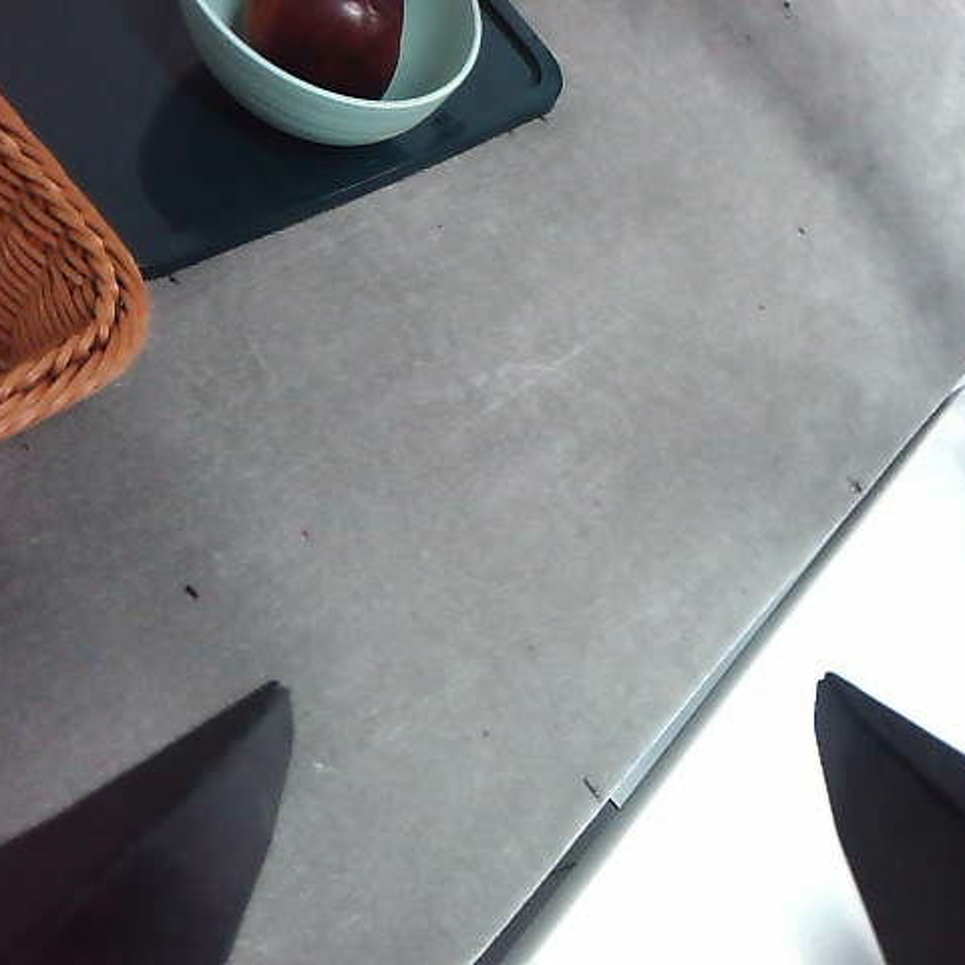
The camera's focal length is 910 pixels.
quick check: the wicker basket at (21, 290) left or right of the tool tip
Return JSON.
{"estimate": "left"}
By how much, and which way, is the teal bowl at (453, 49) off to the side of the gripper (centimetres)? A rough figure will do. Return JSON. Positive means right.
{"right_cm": -5}
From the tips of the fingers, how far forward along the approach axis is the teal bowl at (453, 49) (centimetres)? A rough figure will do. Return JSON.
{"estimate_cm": 33}
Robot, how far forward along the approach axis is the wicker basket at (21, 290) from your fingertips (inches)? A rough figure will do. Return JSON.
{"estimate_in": 7}
